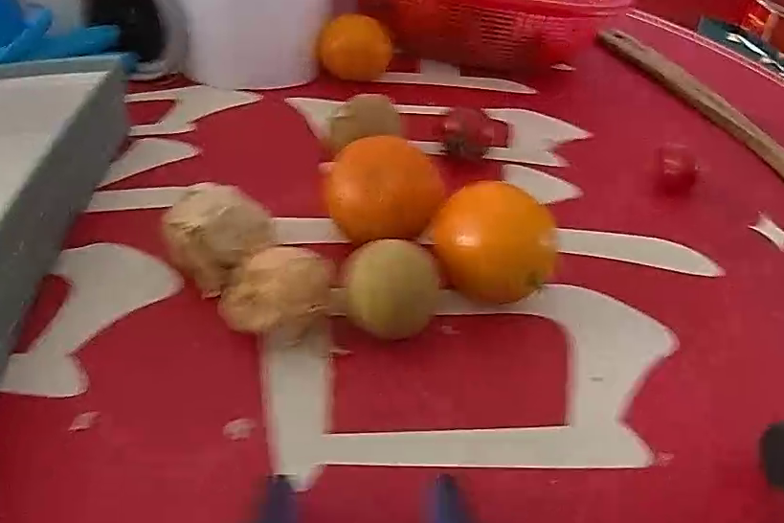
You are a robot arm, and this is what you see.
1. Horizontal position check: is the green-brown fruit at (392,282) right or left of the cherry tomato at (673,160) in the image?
left
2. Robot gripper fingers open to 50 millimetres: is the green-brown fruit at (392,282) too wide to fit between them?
No.
